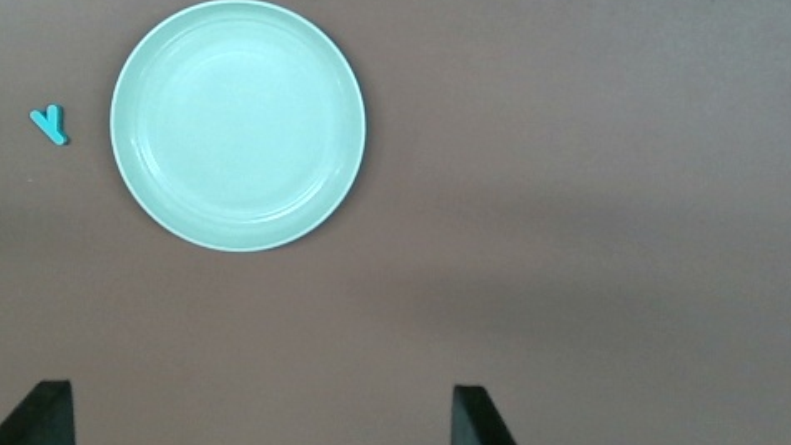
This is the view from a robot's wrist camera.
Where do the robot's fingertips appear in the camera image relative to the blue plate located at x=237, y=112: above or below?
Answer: In the camera image, the robot's fingertips are below the blue plate located at x=237, y=112.
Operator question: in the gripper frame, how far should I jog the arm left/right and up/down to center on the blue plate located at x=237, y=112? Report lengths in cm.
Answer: Go 4.5 cm to the left and 6.0 cm up.
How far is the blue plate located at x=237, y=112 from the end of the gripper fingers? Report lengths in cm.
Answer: The gap is 37.2 cm.
